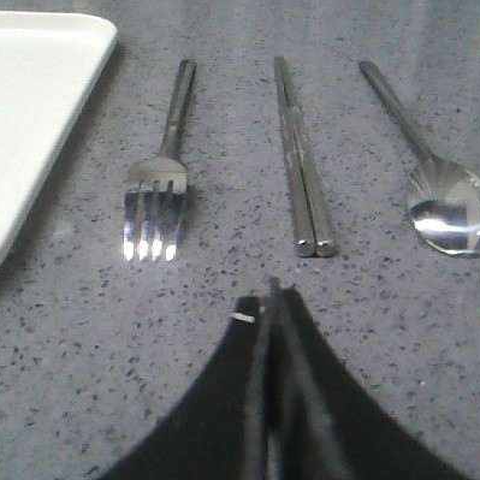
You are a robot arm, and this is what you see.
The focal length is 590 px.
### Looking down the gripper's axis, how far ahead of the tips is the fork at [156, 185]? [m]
0.117 m

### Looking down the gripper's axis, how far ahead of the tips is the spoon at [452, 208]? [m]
0.128 m

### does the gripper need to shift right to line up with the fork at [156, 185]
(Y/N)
N

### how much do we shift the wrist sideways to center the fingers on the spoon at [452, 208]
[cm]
7.5 cm to the right

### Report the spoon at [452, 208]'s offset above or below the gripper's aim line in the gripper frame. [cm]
2.8 cm down

